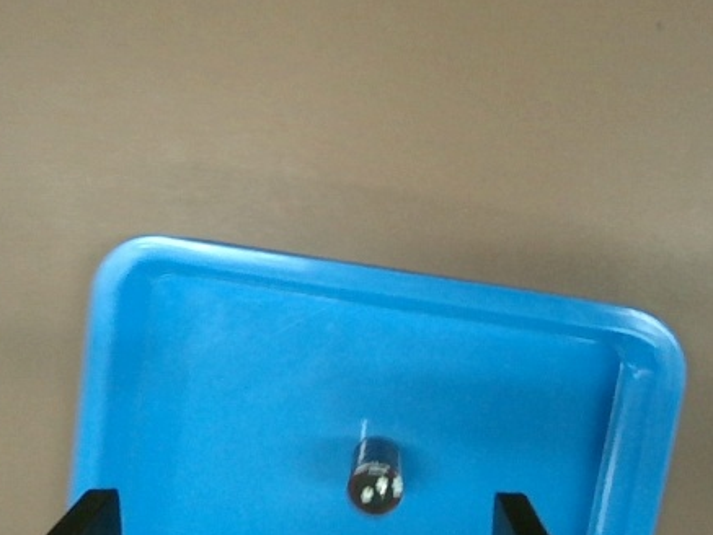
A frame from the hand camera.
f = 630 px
Locate the tray floor and estimate the distance from the camera (centimetres).
=> (x=225, y=361), 38.1 centimetres
what is distance of the spot at (x=325, y=163) to the camera
=> Approximately 37.2 centimetres
Camera distance of the spot at (x=442, y=256)?
=> Approximately 37.2 centimetres
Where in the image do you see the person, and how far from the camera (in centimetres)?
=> No person in view
